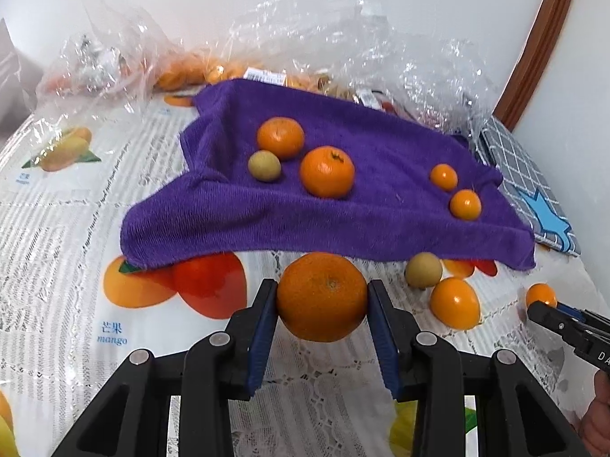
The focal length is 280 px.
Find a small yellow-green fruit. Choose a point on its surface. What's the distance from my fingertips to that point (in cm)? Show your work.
Where the fingertips would meet: at (321, 288), depth ≈ 13.1 cm
Small yellow-green fruit: at (265, 167), depth ≈ 20.1 cm
Forward = object depth - fingertip depth = 20.1 - 13.1 = 7.0 cm
Right of the fingertips ≈ -4.2 cm
Down from the fingertips ≈ -7.1 cm
Distance = sqrt(forward^2 + right^2 + down^2) = sqrt(7.0^2 + (-4.2)^2 + (-7.1)^2) = 10.8 cm
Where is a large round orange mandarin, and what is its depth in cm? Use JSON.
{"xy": [320, 290], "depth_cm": 10.3}
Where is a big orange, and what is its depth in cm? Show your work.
Location: (327, 167)
Opposite edges: (300, 167), (354, 176)
Size in the image = sqrt((354 - 300)^2 + (176 - 167)^2) = 55 px
Physical size ≈ 4.2 cm
Depth = focal length * physical size / size in the image = 280 * 4.2 / 55 = 21.4 cm
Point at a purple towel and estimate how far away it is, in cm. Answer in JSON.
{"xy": [392, 215], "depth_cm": 17.9}
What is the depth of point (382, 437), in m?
0.103
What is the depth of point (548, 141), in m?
0.519
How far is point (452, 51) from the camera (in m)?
0.316
